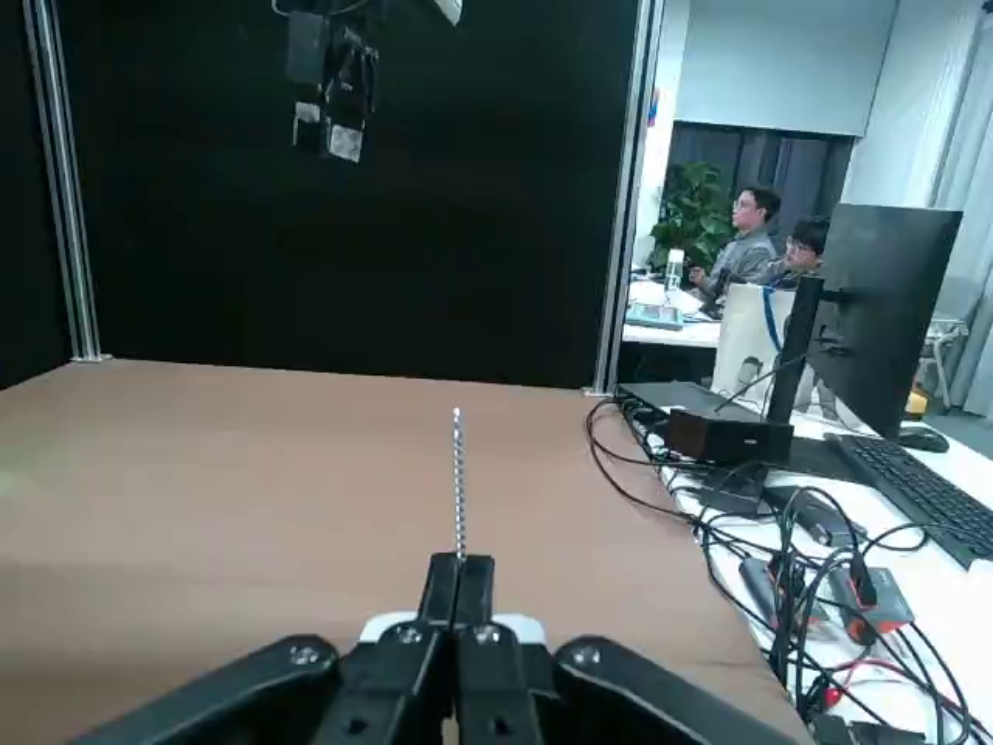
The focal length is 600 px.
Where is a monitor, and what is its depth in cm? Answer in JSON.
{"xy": [888, 255], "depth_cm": 88.3}
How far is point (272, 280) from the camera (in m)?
1.290
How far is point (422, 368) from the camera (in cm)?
134.5
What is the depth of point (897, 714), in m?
0.538
